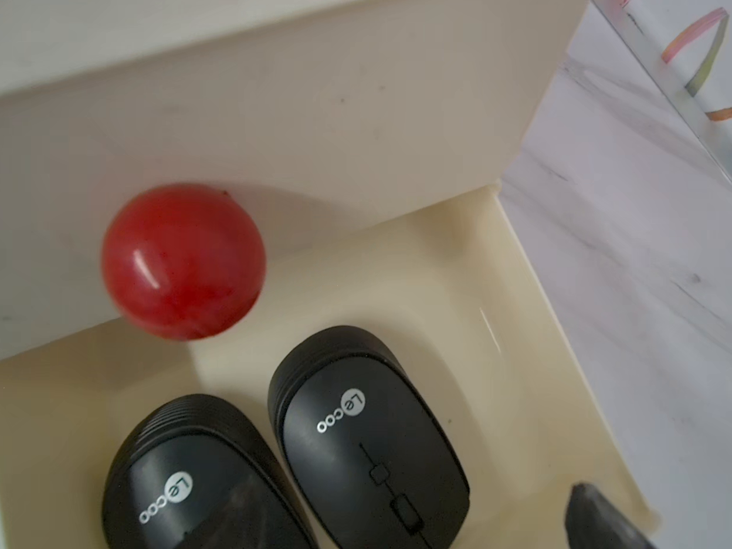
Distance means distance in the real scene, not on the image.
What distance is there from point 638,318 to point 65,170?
31.3 cm

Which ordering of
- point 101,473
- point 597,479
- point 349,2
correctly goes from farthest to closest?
point 101,473 → point 597,479 → point 349,2

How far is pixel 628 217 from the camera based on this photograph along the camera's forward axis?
0.287 metres

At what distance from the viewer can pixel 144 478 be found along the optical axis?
0.506 ft

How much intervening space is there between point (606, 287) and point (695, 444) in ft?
0.363

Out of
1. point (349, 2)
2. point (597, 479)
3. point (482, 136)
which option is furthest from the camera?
point (597, 479)

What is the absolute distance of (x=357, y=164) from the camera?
0.100 m

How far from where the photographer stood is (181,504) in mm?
150

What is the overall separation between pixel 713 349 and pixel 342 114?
0.310 metres

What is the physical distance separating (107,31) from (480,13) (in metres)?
0.063

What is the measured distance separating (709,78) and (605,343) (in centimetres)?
25.9

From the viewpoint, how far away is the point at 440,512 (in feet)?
0.496

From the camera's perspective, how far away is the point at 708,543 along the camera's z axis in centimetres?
21.3

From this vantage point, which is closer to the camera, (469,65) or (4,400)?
(469,65)

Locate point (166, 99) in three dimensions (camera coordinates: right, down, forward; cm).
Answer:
(-3.3, -2.7, 7.2)

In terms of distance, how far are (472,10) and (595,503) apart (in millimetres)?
96

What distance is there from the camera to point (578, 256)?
0.918 feet

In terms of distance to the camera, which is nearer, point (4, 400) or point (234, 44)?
point (234, 44)

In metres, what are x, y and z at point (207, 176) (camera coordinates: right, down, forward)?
(-0.033, -0.019, 0.088)

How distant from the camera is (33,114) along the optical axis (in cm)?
6.7

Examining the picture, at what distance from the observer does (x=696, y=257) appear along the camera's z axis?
0.272 metres

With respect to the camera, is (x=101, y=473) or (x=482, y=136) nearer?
(x=482, y=136)

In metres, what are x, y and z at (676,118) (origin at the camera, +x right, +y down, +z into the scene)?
(0.269, -0.125, 0.313)
